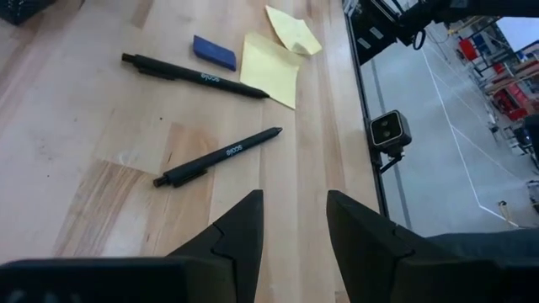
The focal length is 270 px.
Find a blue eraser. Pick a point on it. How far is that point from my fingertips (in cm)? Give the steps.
Where the fingertips would meet: pixel (297, 201), depth ≈ 11.0 cm
Blue eraser: pixel (214, 51), depth ≈ 27.2 cm
Forward = object depth − fingertip depth = 27.2 − 11.0 = 16.2 cm
Right of the fingertips ≈ -6.8 cm
Down from the fingertips ≈ -12.1 cm
Straight-line distance = √(forward² + right² + down²) = √(16.2² + (-6.8)² + (-12.1)²) = 21.3 cm
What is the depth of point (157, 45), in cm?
24.2
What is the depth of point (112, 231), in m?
0.166
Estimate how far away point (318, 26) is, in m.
0.459
